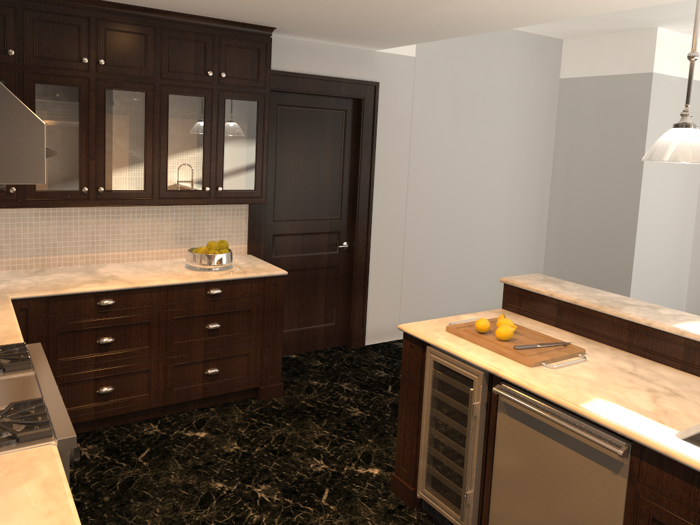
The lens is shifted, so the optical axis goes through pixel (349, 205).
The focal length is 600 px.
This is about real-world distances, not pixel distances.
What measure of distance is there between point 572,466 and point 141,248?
3.11m

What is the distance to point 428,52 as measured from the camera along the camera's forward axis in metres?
5.42

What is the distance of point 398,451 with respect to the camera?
3.15 meters

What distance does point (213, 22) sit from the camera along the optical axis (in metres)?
4.02

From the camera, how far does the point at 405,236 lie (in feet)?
18.1

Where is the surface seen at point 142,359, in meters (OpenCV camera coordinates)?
(-1.28, 0.95, 3.73)

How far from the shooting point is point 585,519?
2222mm

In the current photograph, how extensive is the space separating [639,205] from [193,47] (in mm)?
4272

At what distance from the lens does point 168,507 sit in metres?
2.96

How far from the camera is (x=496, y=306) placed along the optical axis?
20.7ft

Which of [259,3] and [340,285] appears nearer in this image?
[259,3]

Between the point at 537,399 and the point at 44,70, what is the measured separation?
125 inches

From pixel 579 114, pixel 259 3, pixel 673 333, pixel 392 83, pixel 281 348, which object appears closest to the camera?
pixel 673 333

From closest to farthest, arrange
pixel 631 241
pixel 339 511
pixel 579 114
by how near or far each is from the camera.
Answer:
pixel 339 511 < pixel 631 241 < pixel 579 114

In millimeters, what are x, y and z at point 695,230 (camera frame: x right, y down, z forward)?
(3604, 256, 6295)

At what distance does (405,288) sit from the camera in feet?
18.4

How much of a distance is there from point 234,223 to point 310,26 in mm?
1561

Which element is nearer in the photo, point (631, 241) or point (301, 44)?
point (301, 44)

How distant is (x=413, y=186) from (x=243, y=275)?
207 cm

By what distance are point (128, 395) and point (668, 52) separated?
5.43 metres

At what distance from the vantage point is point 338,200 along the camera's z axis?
17.1 ft

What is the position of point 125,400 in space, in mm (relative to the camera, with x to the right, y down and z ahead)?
(-1376, 1193, 3697)
